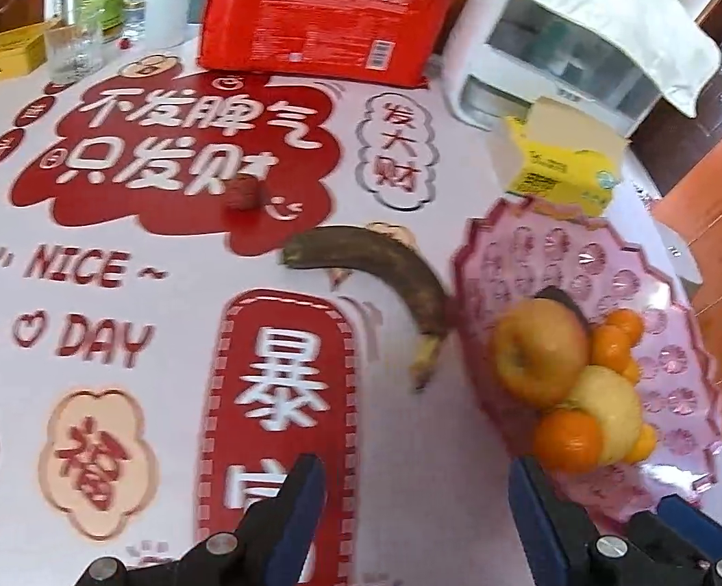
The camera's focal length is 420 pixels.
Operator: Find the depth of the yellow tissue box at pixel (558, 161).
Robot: Roughly 40.7 cm.
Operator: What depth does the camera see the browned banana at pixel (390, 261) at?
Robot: Roughly 30.2 cm.
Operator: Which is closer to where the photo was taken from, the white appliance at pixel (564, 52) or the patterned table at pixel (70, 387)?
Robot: The patterned table.
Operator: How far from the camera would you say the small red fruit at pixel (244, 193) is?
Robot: Roughly 31.6 cm.
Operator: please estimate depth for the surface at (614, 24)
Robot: Roughly 32.3 cm.
